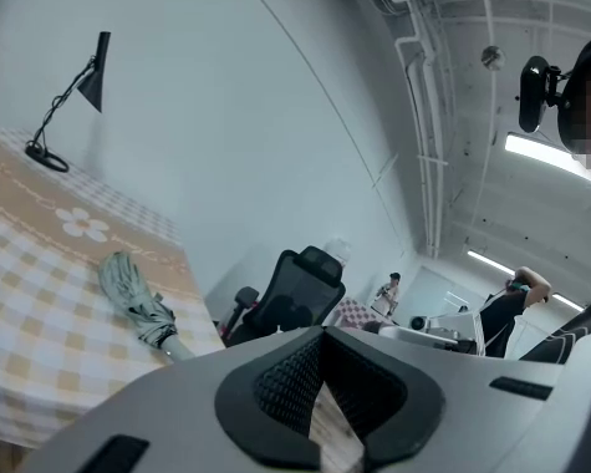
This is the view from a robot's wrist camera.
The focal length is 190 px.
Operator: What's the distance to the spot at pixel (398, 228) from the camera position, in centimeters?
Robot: 281.2 cm
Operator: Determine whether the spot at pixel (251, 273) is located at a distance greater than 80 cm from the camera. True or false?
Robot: true
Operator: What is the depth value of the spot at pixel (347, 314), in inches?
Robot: 99.3 in
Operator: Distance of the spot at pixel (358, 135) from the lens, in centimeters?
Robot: 159.3 cm
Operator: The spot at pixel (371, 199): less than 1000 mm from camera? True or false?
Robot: false
